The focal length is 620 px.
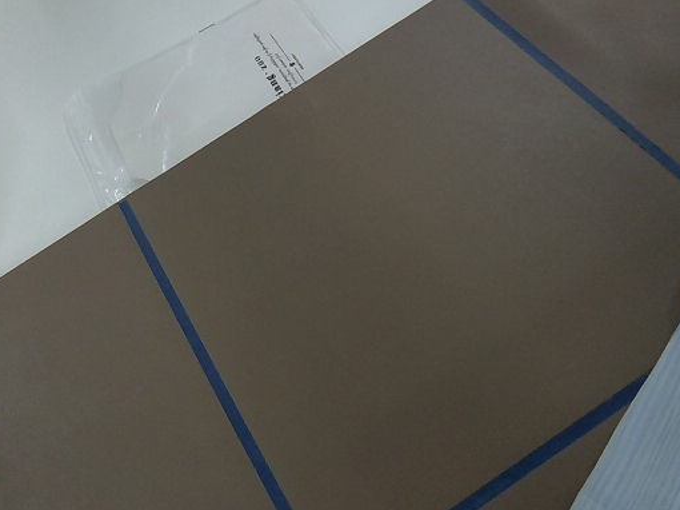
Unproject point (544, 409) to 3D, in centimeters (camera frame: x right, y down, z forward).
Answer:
(14.6, 11.0, 45.0)

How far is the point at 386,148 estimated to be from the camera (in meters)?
0.572

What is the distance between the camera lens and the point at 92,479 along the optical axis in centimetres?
48.4

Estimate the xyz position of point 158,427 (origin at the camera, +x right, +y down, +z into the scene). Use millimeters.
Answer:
(-147, 140, 494)

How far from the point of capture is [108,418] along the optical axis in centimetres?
50.4

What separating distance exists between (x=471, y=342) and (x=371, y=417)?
9.5 centimetres

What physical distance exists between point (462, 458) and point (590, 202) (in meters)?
0.230

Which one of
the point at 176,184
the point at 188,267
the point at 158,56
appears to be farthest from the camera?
the point at 158,56

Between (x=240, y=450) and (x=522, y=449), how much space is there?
0.207 m

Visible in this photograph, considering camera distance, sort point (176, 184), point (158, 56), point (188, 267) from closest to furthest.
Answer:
point (188, 267), point (176, 184), point (158, 56)

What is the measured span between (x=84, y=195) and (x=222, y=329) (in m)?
0.333

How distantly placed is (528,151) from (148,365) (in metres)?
0.373

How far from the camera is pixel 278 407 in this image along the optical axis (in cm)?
48.4

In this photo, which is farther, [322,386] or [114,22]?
[114,22]

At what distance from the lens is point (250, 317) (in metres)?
0.522

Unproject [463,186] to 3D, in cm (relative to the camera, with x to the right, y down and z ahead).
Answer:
(10.6, -5.9, 54.1)

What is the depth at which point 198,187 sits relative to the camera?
1.942 ft

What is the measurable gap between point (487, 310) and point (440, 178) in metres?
0.128

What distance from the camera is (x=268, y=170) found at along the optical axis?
586mm

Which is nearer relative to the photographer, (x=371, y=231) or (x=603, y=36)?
(x=371, y=231)

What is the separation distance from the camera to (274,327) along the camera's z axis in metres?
0.514

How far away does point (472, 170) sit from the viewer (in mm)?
546

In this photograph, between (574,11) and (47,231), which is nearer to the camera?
(574,11)
